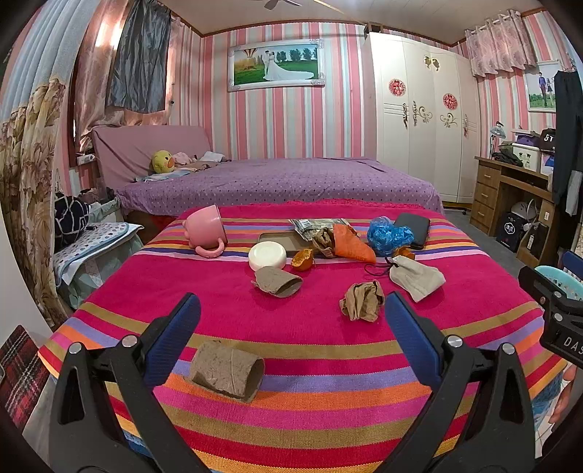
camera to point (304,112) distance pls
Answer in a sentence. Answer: Looking through the camera, point (304,112) is about 2.709 m away.
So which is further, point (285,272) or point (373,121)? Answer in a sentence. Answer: Of point (285,272) and point (373,121), the more distant from the viewpoint is point (373,121).
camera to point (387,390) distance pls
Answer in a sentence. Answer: Point (387,390) lies at roughly 0.145 m from the camera.
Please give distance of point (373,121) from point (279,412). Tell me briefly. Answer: Straight-line distance, point (373,121) to point (279,412): 2.731 m.
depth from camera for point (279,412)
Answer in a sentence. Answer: Looking through the camera, point (279,412) is about 0.137 m away.
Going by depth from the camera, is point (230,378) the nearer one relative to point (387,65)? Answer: yes
